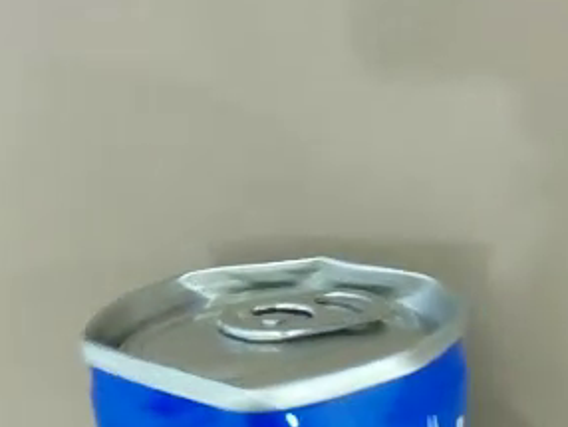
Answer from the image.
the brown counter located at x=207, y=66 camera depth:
5.3 inches
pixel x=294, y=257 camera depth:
5.3 inches
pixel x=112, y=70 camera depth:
5.5 inches
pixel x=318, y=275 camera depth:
4.8 inches
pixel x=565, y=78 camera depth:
4.4 inches
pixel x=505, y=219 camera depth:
4.7 inches
